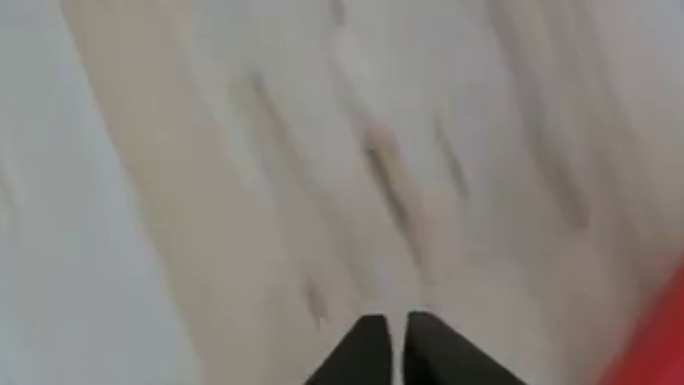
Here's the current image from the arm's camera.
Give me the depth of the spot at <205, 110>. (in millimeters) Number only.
218
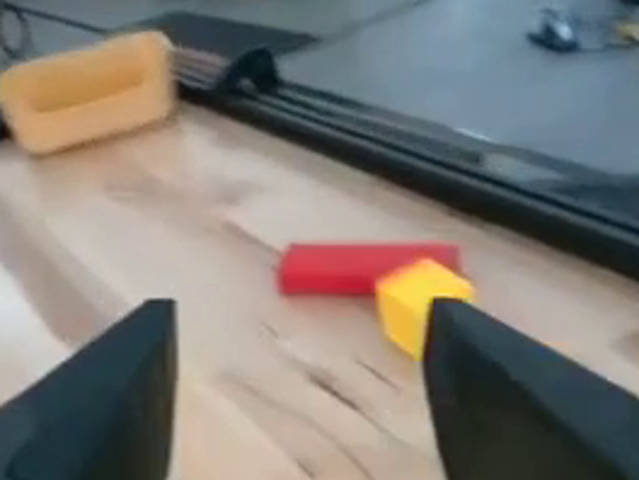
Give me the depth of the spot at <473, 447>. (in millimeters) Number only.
93
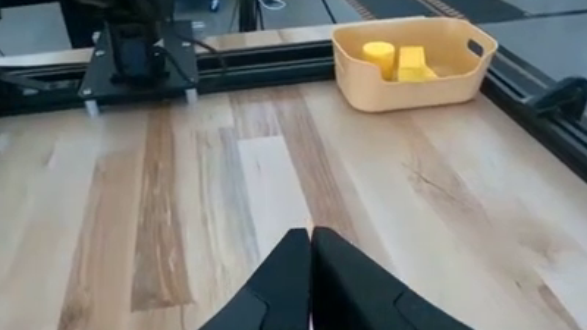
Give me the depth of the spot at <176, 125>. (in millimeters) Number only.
474
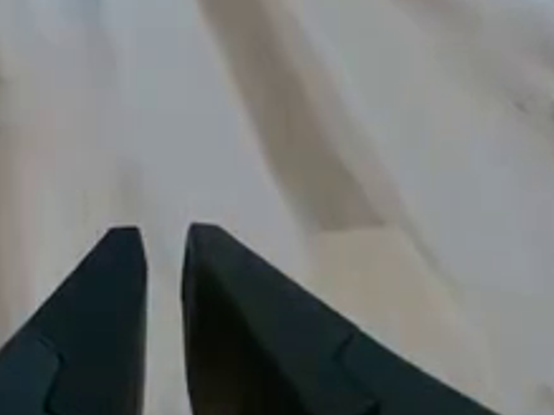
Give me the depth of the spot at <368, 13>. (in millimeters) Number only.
386
